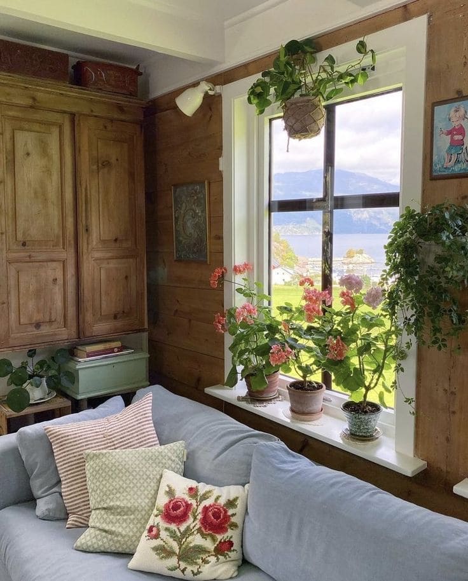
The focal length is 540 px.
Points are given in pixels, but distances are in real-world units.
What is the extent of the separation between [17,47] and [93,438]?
6.27 feet

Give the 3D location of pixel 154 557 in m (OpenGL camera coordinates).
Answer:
(-0.26, -0.87, -1.74)

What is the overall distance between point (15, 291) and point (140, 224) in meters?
0.78

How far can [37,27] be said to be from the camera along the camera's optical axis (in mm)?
2604

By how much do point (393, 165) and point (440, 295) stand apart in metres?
0.67

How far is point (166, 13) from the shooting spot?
8.13 feet

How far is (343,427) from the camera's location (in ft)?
7.15

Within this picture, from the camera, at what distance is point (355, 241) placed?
2258mm

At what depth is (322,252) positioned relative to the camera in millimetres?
2387

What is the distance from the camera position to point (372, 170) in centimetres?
218

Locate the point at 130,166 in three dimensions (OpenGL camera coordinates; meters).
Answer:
(-0.58, 0.70, -3.03)

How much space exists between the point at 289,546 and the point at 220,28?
2265 millimetres

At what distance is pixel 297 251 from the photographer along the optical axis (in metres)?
2.51

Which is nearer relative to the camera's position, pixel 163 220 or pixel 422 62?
pixel 422 62

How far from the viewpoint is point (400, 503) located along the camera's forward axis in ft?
5.10

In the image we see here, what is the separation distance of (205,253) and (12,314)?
1021 mm

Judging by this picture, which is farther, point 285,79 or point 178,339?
point 178,339

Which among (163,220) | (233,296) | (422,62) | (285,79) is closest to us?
(422,62)

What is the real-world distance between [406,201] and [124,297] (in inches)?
68.2

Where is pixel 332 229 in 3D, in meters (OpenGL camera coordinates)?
(0.43, 0.26, -2.34)

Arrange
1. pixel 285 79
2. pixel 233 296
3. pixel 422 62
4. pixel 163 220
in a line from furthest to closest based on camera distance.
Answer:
pixel 163 220 > pixel 233 296 > pixel 285 79 > pixel 422 62

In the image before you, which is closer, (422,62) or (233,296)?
(422,62)

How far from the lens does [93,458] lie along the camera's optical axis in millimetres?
2018
